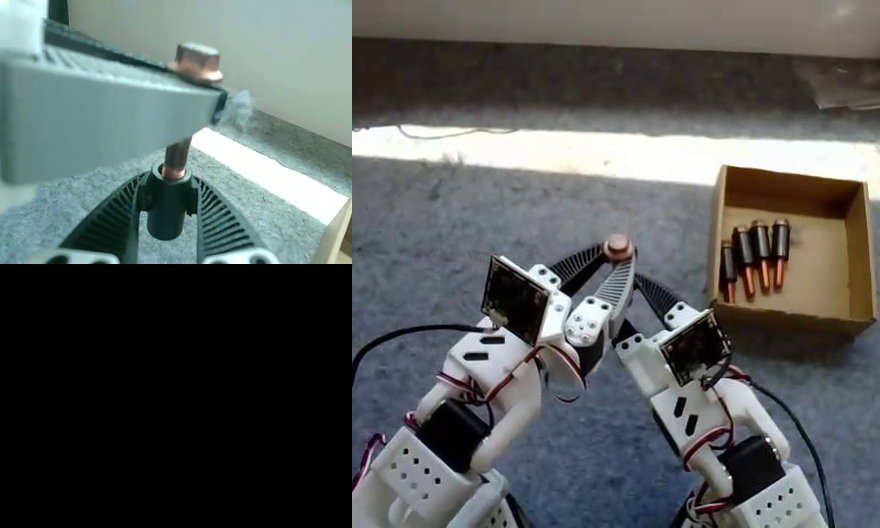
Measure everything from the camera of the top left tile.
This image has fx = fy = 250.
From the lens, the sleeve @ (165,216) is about 12cm away.
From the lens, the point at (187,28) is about 50cm away.
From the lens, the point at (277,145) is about 38cm away.
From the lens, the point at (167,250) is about 22cm away.
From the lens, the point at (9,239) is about 21cm away.
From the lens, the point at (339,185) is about 33cm away.
